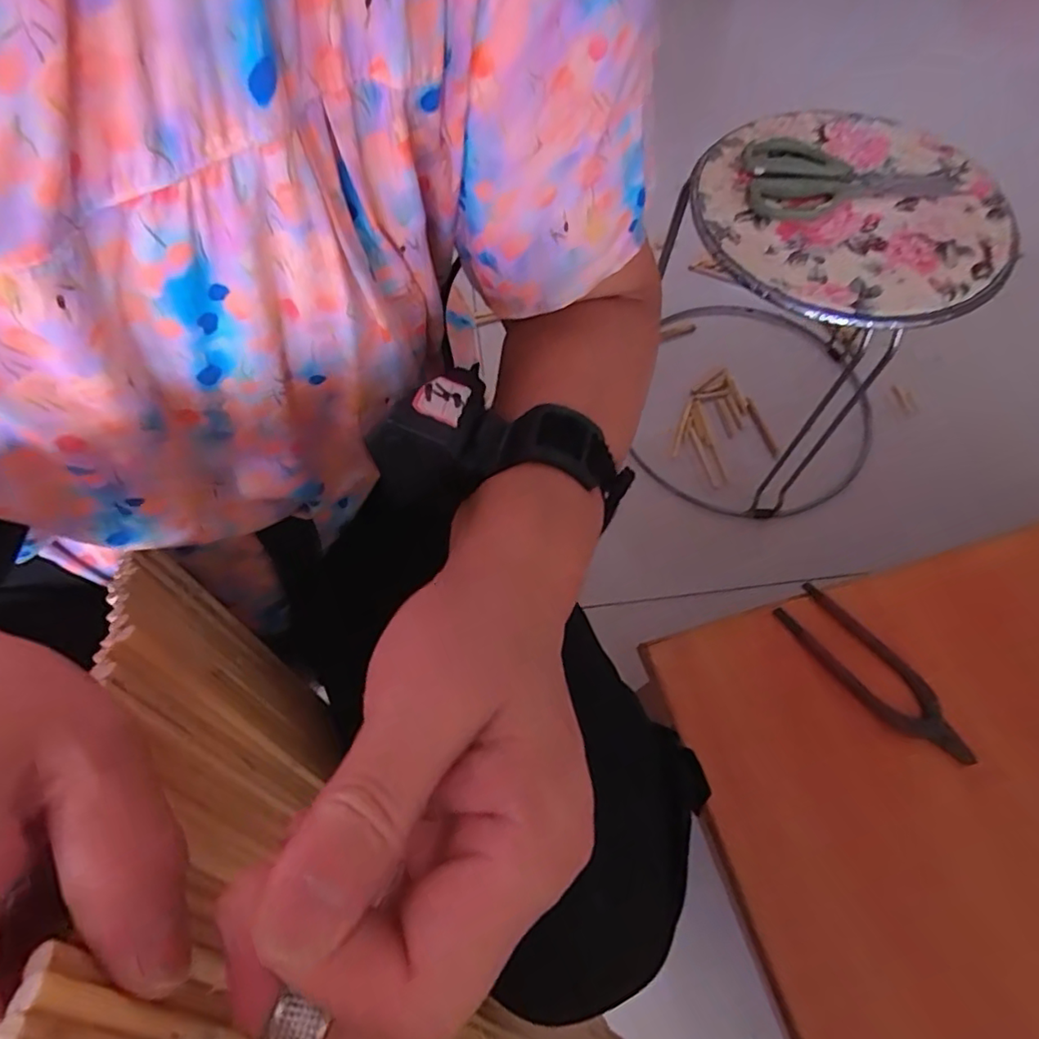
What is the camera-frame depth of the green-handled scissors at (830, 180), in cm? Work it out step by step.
Edges: (745, 194), (960, 180)
Physical span parallel to the image plane ≈ 20.8 cm
Span in pixels = √((960 - 745)² + (194 - 180)²) = 215 px
Focal length ≈ 590 px
Depth = focal length · physical span / span in pixels = 590 · 20.8 / 215 = 57.1 cm
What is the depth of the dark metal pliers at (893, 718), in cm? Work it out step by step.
Edges: (773, 611), (976, 763)
Physical span parallel to the image plane ≈ 18.9 cm
Span in pixels = √((976 - 773)² + (763 - 611)²) = 254 px
Depth = focal length · physical span / span in pixels = 590 · 18.9 / 254 = 43.9 cm
